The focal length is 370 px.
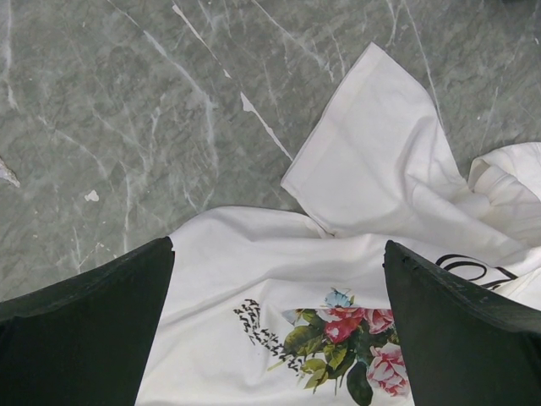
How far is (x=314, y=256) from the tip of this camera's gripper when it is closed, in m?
0.23

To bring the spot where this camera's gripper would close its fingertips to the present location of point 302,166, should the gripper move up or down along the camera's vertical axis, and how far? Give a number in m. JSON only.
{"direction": "up", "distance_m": 0.057}

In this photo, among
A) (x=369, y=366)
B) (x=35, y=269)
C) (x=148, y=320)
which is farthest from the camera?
(x=369, y=366)

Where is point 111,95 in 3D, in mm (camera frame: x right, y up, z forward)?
(-156, 106, 368)

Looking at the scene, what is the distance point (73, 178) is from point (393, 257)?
0.33 m

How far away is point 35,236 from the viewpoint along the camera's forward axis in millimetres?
357

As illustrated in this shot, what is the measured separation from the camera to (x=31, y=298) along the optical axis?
0.289ft

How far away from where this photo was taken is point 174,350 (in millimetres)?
365

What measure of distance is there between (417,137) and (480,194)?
90 millimetres

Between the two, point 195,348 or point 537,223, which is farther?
point 195,348

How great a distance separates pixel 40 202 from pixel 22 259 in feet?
0.18

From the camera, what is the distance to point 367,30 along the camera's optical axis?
0.40 meters

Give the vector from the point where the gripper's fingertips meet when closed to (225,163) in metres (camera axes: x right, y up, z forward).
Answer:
(-0.049, 0.059, 0.230)

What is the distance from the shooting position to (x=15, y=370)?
0.223 feet

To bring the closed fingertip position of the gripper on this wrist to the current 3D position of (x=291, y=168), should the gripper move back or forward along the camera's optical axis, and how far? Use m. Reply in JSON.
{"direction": "forward", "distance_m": 0.235}

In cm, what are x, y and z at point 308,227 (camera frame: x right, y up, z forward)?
(4.1, -2.6, 38.1)

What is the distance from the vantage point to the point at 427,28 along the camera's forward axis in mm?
410

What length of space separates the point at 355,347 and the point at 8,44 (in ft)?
1.50

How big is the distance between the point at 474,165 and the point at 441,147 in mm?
45

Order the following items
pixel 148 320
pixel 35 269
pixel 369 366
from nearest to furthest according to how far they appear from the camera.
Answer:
pixel 148 320 < pixel 35 269 < pixel 369 366

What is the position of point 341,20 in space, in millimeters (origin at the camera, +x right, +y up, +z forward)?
(79, 201, 398)

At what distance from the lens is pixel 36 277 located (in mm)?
356

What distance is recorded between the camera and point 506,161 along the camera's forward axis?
398 millimetres

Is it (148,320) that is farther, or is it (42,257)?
(42,257)

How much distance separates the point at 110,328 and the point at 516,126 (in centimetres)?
48.4

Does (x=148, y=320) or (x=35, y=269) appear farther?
(x=35, y=269)

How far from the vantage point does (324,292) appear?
13.29 inches
